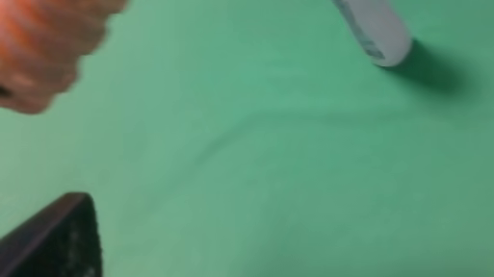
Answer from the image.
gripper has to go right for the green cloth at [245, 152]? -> No
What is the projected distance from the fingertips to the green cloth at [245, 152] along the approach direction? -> Around 357 millimetres to go.
